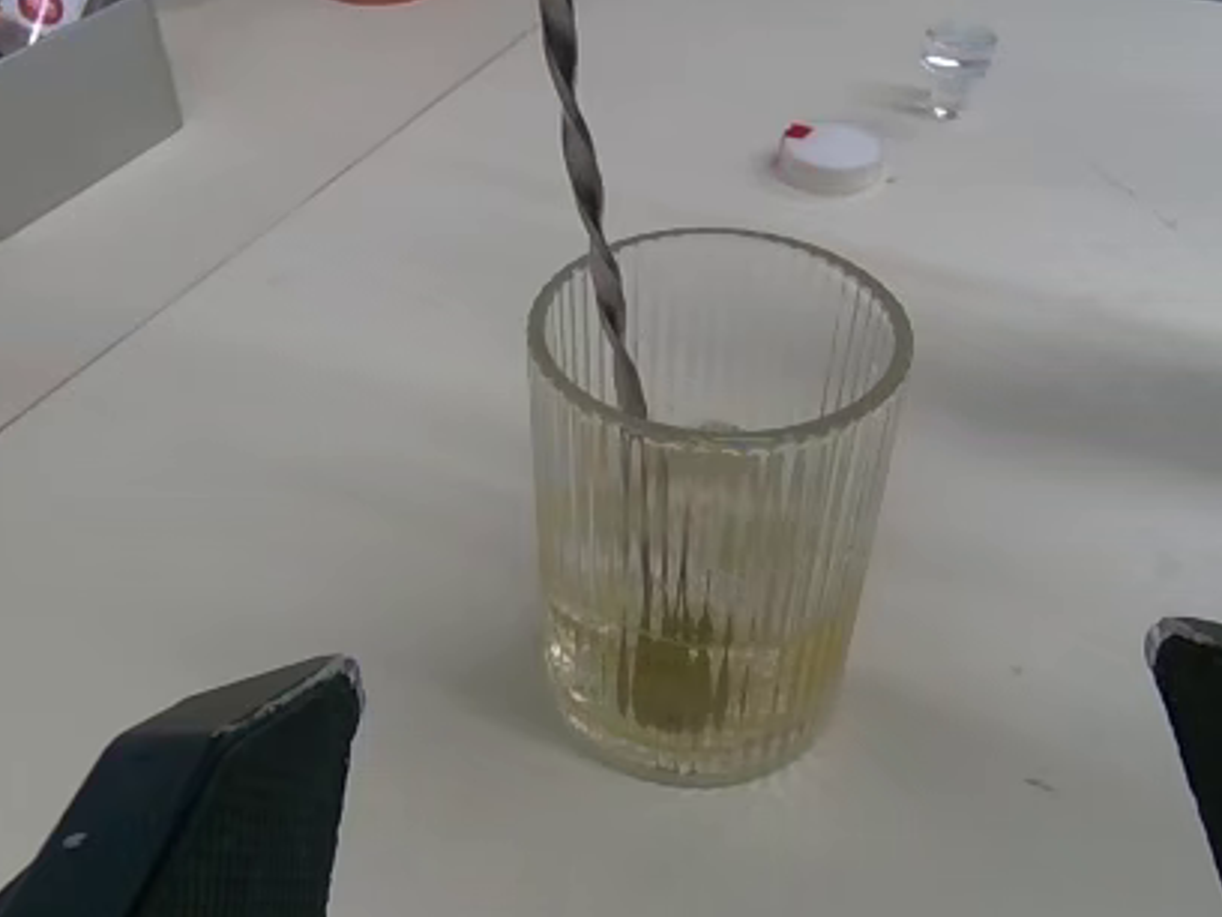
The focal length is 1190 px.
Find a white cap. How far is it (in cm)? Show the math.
Position in the image: (819, 157)
Opposite edges: (777, 158), (882, 158)
Apparent size = 882 − 777 = 105 px
Real size ≈ 3.9 cm
Depth = focal length × real size / apparent size = 1190 × 3.9 / 105 = 44.2 cm
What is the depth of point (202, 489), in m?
0.314
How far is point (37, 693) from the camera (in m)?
0.262
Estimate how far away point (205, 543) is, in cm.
29.8
